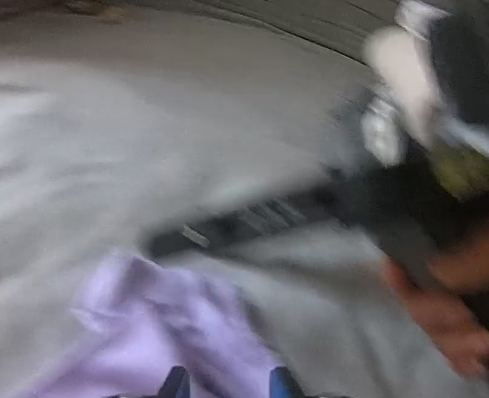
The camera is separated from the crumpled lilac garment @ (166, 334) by 20.3 centimetres.
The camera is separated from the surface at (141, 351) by 19.4 centimetres.
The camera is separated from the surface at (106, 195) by 29.6 centimetres.
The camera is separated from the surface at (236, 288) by 25.0 centimetres.
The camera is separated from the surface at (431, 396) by 21.0 centimetres.
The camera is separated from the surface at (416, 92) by 28.1 centimetres.
